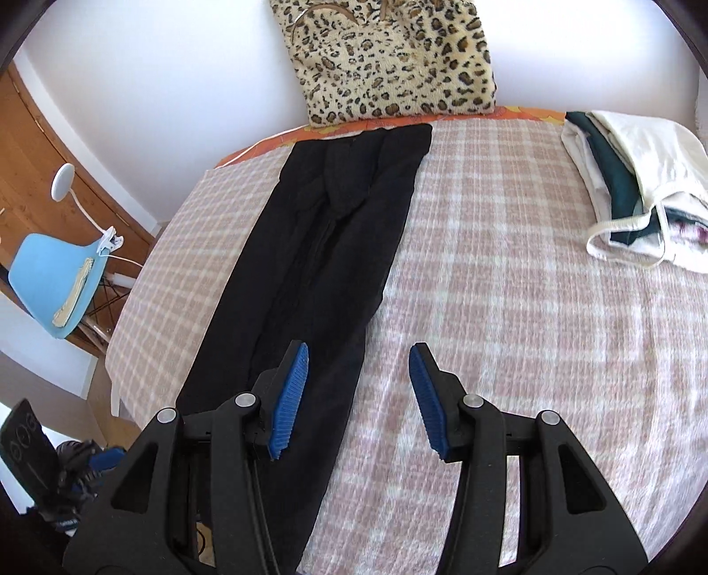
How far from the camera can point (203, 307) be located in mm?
302

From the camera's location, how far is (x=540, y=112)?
318 mm

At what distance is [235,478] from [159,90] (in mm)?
1026

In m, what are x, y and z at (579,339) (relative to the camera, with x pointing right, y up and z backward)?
(0.162, -0.043, -0.147)

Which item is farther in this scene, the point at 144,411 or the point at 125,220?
the point at 125,220

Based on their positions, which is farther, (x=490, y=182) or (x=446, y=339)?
(x=490, y=182)

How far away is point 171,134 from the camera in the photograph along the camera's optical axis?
71.6 cm

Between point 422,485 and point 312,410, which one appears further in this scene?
point 312,410

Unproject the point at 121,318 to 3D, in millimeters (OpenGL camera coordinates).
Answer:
(-484, -78, -409)

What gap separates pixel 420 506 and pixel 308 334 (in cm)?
15.6

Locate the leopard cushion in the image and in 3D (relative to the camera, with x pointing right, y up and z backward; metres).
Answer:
[394,58], at (0.064, 0.369, -0.341)

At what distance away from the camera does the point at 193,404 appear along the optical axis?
0.215m

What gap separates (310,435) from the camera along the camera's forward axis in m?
0.170

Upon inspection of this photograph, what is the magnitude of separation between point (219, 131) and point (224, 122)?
0.045 m

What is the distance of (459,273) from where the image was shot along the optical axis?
0.703ft

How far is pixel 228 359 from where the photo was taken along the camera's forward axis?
0.755 ft

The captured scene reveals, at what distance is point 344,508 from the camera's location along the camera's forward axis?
141 mm

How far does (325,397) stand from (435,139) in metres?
0.340
